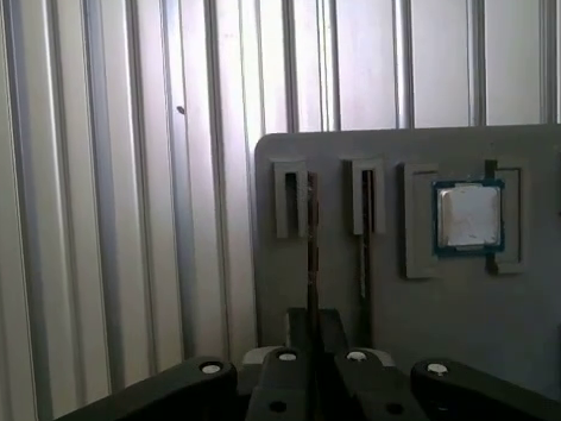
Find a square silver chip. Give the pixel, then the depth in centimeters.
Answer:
(470, 218), 23.2 centimeters

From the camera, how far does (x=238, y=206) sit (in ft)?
0.805

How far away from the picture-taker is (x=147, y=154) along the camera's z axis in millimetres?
241

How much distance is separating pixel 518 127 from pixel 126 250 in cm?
21.4

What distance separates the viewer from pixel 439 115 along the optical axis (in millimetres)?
245

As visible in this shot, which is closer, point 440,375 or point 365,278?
point 440,375

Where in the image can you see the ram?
[313, 244]

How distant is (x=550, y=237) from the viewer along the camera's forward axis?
24.6 centimetres

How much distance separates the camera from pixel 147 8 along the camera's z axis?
0.234m

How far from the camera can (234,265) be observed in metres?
0.249

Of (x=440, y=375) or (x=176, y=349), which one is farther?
(x=176, y=349)

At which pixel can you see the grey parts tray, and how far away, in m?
[432, 309], 0.247 m

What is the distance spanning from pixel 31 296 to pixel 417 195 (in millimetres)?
206

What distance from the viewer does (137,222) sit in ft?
0.801

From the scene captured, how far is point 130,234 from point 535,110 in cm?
22.4

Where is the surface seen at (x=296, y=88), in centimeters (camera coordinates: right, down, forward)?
(0.8, -6.3, 24.1)

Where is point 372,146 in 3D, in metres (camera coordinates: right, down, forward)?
(0.046, -0.032, 0.237)

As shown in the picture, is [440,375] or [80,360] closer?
[440,375]

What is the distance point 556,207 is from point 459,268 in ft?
0.198

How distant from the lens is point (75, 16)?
9.14 inches
